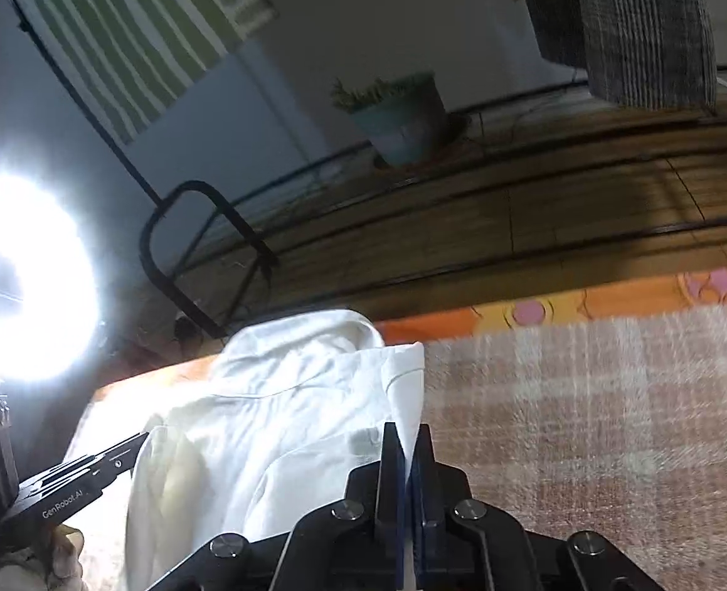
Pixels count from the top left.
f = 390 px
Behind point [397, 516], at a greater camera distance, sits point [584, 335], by 7.9 cm.
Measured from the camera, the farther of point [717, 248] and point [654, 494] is point [717, 248].
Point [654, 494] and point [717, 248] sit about 59.5 cm from each other.
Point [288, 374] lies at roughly 22.3 cm from the camera.
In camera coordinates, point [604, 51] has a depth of 25.3 cm.
